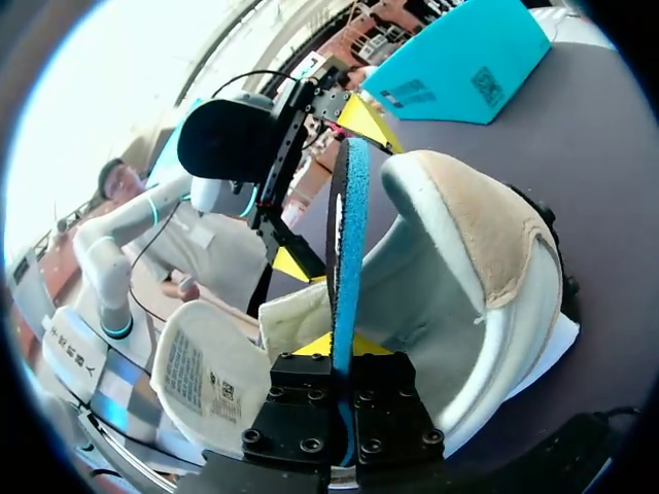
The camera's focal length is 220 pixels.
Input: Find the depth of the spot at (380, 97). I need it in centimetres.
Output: About 41.3 cm
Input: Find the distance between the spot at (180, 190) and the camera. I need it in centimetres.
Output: About 48.5 cm
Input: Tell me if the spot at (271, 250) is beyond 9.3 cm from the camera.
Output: Yes
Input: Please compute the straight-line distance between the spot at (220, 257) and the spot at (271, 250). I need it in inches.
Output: About 30.4 in
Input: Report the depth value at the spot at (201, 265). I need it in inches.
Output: About 29.3 in
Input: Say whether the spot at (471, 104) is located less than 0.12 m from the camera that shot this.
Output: No
